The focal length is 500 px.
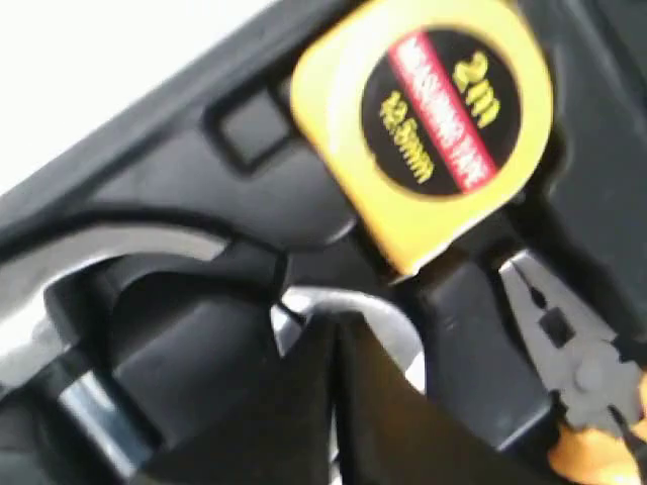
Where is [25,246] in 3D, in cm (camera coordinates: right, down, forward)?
(-6.9, 0.6, 11.8)

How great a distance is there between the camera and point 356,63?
11.6 centimetres

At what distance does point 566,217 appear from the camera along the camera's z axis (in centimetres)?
12.9

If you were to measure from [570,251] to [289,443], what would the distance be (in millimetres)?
100

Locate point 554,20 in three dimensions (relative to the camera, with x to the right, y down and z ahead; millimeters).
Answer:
(57, -50, 124)

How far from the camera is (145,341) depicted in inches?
4.89

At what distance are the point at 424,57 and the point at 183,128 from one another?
5.9cm

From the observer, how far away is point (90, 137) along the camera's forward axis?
0.12 meters

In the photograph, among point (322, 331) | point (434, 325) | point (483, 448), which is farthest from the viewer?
point (434, 325)

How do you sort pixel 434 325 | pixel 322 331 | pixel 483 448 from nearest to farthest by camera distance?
pixel 483 448, pixel 322 331, pixel 434 325

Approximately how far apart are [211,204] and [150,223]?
0.01 metres

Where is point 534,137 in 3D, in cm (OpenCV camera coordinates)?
(5.2, -2.1, 12.3)

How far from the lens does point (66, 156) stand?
0.383 feet

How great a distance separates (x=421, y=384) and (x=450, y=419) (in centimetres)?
5.7

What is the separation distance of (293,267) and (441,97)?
56mm

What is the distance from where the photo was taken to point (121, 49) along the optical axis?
0.393 ft

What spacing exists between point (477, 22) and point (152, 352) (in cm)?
11.1

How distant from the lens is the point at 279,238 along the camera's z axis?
12.3 centimetres

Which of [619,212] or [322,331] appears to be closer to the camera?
[322,331]

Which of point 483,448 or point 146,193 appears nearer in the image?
point 483,448

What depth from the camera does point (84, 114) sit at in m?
0.12

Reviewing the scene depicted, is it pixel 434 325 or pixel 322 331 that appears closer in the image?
pixel 322 331

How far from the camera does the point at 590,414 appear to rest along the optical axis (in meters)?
0.14
